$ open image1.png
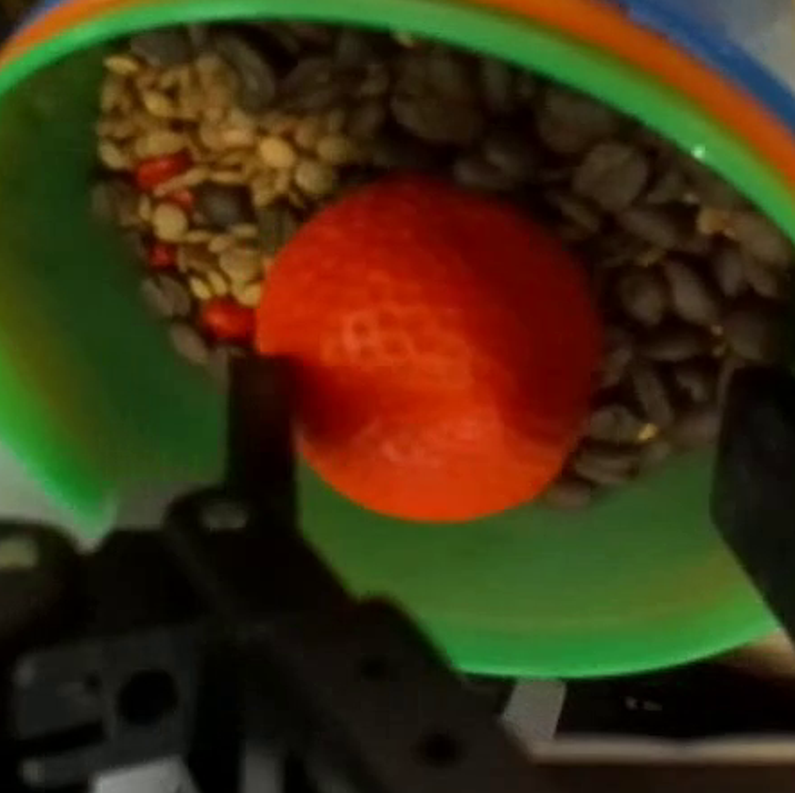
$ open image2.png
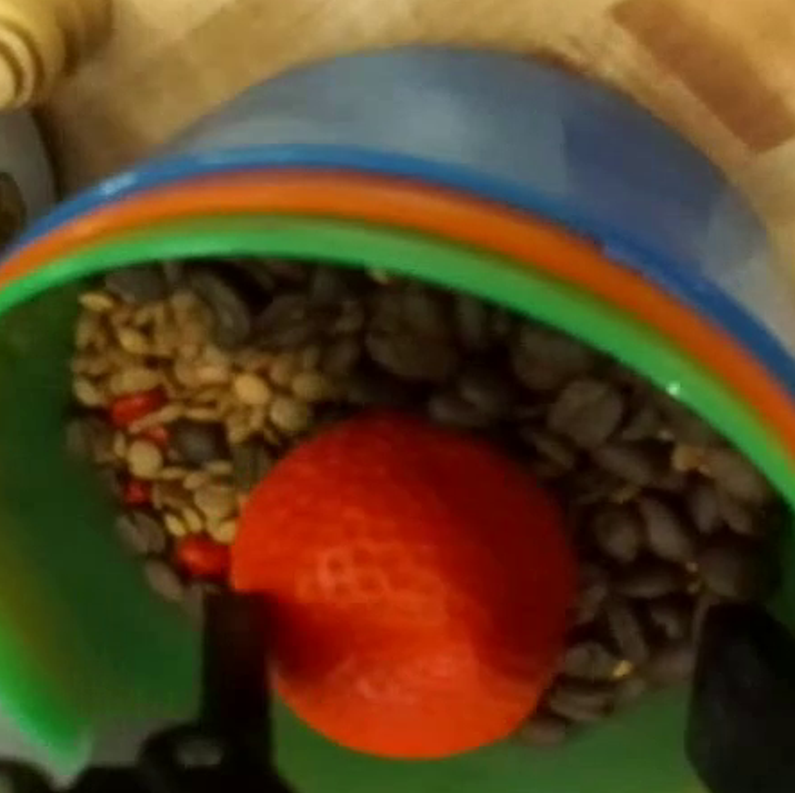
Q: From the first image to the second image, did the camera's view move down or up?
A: Up
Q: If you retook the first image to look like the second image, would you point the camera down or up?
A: Up
